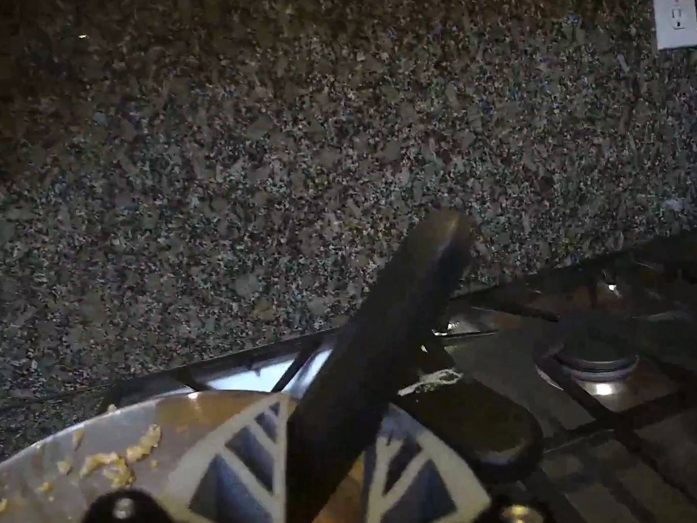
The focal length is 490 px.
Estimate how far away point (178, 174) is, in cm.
49.4
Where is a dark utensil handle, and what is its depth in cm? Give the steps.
Position in the image: (335, 421)
Edges: (331, 354), (395, 391)
Span in pixels = √((395 − 331)² + (391 − 354)²) = 74 px
Real span ≈ 1.7 cm
Depth = focal length × real span / span in pixels = 490 × 1.7 / 74 = 11.3 cm
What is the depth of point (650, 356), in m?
0.360
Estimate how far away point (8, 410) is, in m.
0.538
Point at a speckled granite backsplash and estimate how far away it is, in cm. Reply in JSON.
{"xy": [156, 141], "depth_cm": 48.1}
